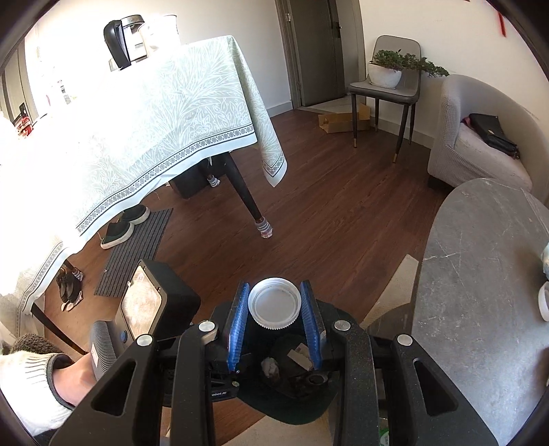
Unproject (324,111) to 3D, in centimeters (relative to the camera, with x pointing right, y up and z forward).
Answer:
(51.2, 120.6, 183.3)

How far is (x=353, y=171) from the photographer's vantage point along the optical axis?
1074 millimetres

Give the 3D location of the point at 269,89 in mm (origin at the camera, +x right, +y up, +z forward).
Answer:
(-46, 1392, 1720)

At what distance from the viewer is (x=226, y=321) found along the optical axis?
0.083m

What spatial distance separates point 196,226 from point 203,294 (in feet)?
1.227

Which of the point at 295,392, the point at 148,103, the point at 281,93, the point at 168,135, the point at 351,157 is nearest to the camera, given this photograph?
the point at 148,103

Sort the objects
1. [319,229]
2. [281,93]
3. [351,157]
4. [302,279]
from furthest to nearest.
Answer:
[281,93], [351,157], [319,229], [302,279]

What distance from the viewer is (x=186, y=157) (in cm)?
42.8

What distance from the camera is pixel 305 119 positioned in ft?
5.654

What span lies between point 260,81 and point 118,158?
71.86 inches

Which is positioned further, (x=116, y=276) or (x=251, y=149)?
(x=251, y=149)

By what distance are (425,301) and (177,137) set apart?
48.8 centimetres

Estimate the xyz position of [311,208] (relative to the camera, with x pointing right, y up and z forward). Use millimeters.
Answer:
(166, 105, 930)

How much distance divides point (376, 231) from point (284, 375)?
2.077 feet

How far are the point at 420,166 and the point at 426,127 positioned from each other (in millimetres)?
400

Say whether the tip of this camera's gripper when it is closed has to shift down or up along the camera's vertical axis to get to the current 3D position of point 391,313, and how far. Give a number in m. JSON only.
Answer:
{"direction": "down", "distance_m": 0.170}

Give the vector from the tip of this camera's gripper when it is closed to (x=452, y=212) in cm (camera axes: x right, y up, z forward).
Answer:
(17.0, 5.5, 1.9)

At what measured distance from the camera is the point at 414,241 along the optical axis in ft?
2.344

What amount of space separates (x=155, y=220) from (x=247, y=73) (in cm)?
96.6

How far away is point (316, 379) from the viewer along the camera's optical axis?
457mm

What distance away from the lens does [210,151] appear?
0.456 m

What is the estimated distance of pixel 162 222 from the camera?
3.417 ft

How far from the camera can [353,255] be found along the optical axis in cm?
73.1

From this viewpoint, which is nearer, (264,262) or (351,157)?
(264,262)

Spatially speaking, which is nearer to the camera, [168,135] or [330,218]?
[168,135]

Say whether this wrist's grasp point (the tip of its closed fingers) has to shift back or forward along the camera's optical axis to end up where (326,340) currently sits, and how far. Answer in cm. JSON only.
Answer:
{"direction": "back", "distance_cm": 5.7}

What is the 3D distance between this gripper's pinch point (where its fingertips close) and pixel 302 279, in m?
0.597
